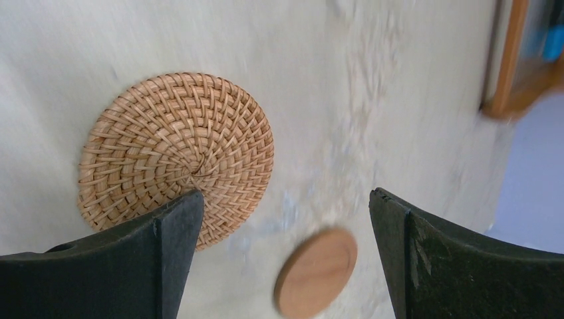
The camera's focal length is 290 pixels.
**fingers to the round tan wooden coaster at pixel 316,272 how far
[1] 9 inches [2] 5 inches [3] 3 inches [4] 17 inches**
2

